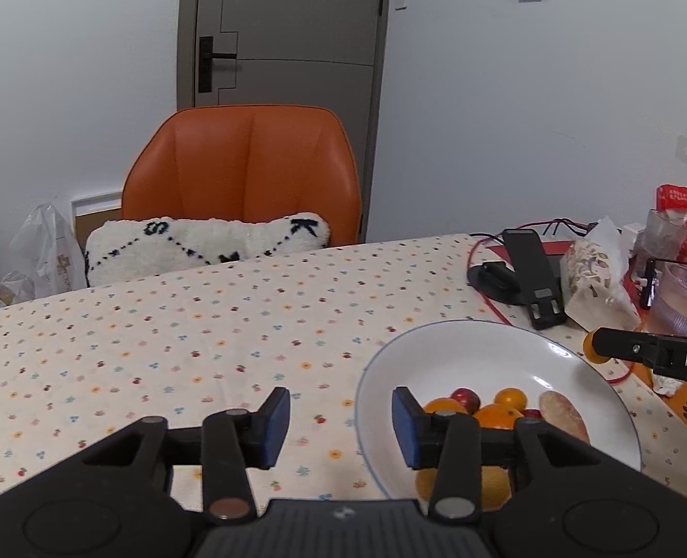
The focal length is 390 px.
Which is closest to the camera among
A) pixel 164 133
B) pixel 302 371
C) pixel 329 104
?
pixel 302 371

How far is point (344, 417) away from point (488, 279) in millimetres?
273

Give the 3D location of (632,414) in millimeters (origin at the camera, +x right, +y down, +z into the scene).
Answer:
(264, 117, 260)

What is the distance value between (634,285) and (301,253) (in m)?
0.515

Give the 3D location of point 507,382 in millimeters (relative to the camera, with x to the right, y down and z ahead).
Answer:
(132, 82, 280)

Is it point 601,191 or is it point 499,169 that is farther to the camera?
point 499,169

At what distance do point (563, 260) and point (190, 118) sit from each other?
0.730 meters

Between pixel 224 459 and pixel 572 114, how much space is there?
1063 mm

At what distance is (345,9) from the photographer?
1375 mm

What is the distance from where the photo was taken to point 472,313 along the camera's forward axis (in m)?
0.387

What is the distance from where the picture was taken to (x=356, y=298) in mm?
399

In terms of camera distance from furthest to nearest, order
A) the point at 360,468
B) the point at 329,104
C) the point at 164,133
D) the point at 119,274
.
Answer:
the point at 329,104 > the point at 164,133 > the point at 119,274 > the point at 360,468

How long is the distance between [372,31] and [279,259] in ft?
4.920

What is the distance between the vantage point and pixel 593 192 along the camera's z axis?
793 millimetres

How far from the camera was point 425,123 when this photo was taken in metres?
1.383

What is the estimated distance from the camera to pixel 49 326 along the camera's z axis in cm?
31.3

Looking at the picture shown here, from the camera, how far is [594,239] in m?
0.415

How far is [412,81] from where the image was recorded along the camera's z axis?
139.5cm

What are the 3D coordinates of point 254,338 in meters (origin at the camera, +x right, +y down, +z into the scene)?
(-0.078, 0.052, 0.330)

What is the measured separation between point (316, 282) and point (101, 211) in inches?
52.81

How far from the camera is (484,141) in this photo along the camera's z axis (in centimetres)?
112.1

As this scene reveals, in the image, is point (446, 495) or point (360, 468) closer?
point (446, 495)

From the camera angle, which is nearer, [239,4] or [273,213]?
[273,213]
